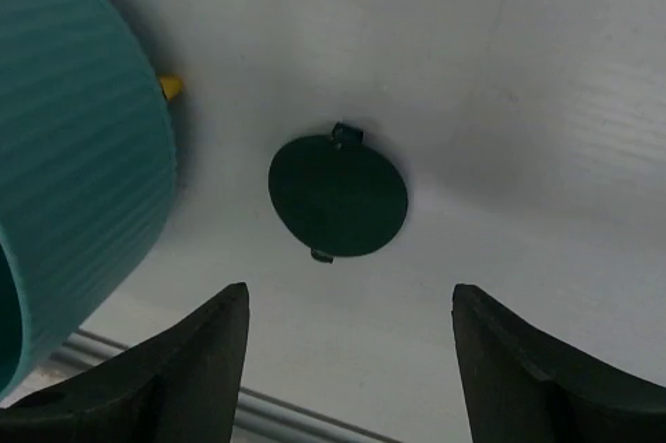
How big is the gap between the gripper tips and the teal bowl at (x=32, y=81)?
Answer: Right now, the teal bowl is 4 inches from the gripper tips.
How big is the gap between the gripper tips and the dark green round compact?
Answer: Right now, the dark green round compact is 2 inches from the gripper tips.
